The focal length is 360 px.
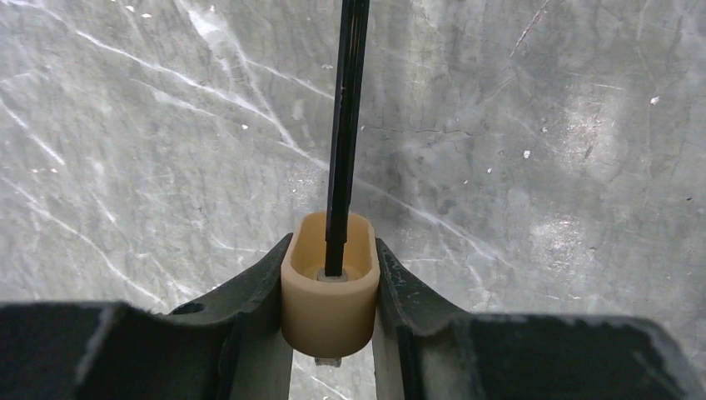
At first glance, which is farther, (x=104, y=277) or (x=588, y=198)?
(x=104, y=277)

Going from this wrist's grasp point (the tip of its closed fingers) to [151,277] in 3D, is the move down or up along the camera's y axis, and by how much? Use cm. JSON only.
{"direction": "down", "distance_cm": 3.0}

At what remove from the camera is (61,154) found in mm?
210

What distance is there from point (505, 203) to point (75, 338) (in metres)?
0.152

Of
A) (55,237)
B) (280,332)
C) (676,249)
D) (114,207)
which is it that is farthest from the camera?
(55,237)

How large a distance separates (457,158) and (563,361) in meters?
0.127

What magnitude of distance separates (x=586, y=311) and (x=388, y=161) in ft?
0.368

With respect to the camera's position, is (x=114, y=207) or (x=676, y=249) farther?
(x=114, y=207)

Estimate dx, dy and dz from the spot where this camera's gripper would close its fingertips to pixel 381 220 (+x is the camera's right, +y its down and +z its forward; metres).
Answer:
(0.020, -0.009, 0.022)

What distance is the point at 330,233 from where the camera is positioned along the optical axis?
119 mm

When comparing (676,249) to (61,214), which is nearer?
(676,249)

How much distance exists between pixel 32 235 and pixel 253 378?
26.8 centimetres

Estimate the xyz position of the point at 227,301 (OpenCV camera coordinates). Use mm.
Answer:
(-28, 22, 80)

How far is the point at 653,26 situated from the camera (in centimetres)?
12.0

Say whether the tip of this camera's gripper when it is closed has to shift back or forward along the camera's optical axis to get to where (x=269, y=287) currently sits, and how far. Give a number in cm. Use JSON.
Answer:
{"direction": "back", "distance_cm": 5.9}

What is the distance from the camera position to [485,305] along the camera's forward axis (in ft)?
0.565

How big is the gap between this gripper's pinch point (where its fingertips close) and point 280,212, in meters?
0.048

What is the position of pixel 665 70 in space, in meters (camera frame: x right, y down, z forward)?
(0.108, -0.046, 0.123)

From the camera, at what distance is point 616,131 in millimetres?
133

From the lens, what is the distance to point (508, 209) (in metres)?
0.154

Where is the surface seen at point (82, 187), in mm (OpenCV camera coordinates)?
(-163, -9, 215)

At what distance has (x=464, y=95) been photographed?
0.143 meters

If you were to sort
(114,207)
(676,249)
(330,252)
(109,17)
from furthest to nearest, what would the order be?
(114,207) → (109,17) → (676,249) → (330,252)

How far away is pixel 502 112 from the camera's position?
0.463 ft

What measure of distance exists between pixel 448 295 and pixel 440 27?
11.9cm

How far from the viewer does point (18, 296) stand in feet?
0.891

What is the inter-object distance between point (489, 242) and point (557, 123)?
5.7 centimetres
